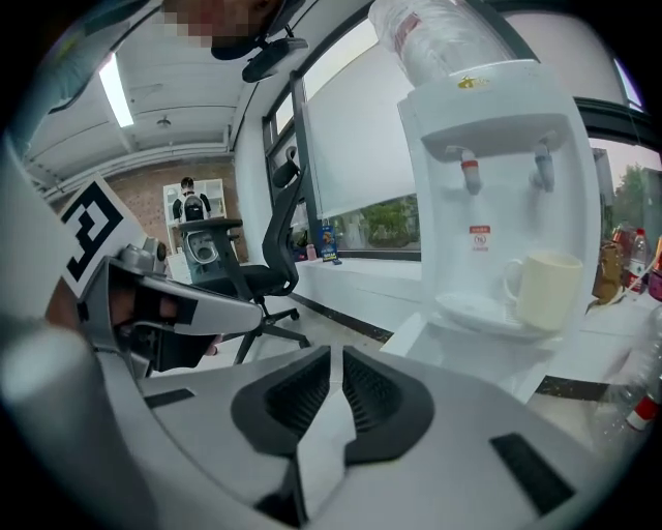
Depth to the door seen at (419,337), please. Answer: approximately 10.3 in
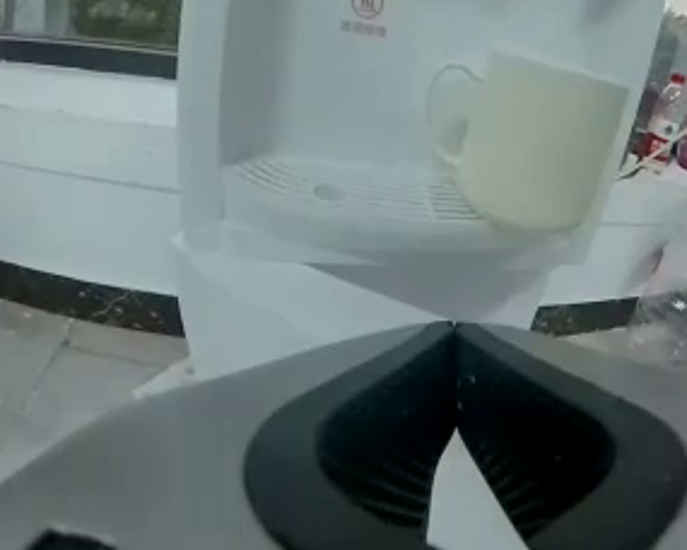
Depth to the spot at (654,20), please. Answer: approximately 5.5 in
